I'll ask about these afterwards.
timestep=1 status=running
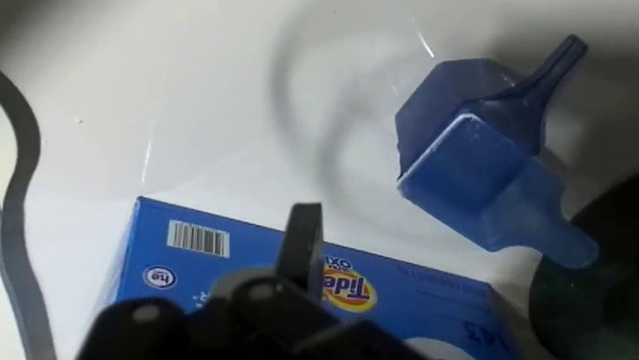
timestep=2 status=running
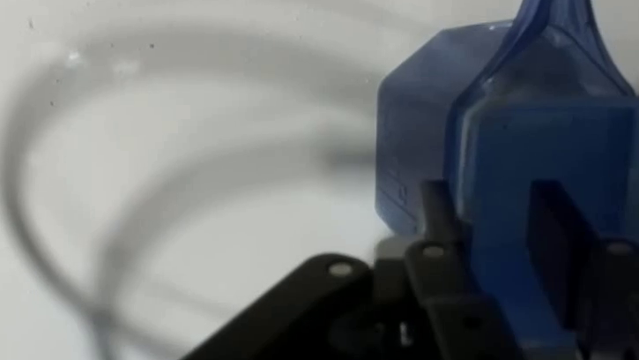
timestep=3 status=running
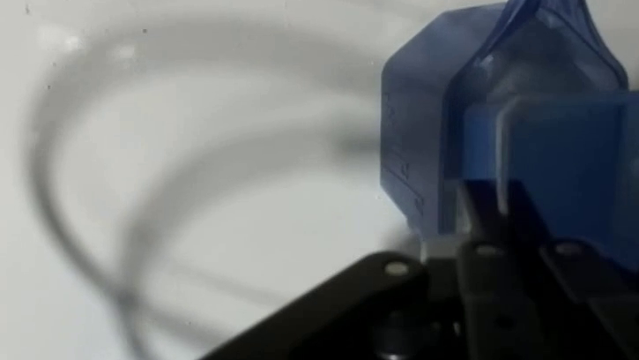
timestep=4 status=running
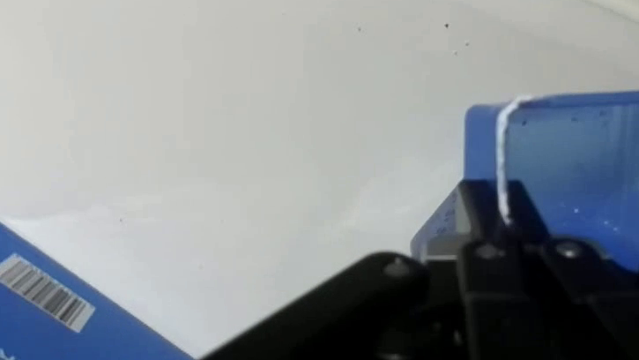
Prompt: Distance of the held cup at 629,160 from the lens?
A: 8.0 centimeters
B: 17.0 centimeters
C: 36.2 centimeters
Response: B

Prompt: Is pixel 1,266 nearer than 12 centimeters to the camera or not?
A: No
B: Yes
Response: A

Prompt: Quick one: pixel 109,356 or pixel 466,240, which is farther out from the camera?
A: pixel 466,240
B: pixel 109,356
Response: B

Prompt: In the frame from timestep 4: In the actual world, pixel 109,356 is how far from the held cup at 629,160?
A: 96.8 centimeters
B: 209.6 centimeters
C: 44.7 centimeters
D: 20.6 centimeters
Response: D

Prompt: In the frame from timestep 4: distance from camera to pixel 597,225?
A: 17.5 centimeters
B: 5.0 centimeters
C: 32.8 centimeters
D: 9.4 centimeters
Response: A

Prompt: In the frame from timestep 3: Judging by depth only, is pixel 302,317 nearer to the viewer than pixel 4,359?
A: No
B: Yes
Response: B

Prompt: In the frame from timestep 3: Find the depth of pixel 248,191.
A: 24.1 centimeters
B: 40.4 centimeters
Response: A

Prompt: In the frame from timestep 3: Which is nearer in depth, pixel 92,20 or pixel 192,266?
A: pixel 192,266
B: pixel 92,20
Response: B

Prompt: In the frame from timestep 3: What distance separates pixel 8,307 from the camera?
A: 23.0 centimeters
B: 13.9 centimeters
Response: A

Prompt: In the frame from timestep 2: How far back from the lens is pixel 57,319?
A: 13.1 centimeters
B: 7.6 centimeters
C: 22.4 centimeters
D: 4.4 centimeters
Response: C

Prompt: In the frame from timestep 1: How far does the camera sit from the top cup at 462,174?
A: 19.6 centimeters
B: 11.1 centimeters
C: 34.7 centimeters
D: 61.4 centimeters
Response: C

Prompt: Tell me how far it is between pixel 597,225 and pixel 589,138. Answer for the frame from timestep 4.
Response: 2.5 centimeters.

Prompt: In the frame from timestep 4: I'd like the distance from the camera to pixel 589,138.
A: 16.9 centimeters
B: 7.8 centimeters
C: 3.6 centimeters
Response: A

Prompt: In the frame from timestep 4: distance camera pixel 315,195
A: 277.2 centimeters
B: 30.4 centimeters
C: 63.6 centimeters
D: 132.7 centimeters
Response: B

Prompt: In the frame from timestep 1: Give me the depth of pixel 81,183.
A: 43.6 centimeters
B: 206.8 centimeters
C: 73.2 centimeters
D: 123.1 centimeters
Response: A

